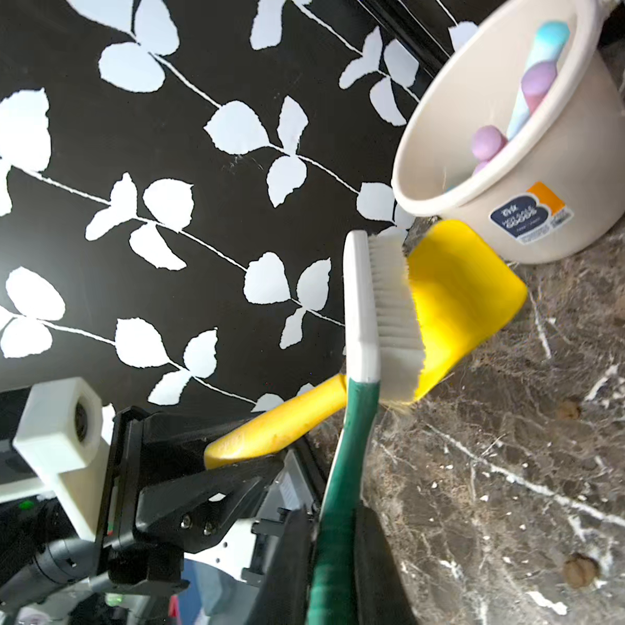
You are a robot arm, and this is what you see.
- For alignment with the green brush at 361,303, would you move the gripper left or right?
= right
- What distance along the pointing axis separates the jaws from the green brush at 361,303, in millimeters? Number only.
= 66
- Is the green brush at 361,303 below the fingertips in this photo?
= no
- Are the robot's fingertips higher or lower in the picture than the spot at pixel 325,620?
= higher
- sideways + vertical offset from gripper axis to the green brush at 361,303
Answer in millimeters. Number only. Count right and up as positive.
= (12, 31)
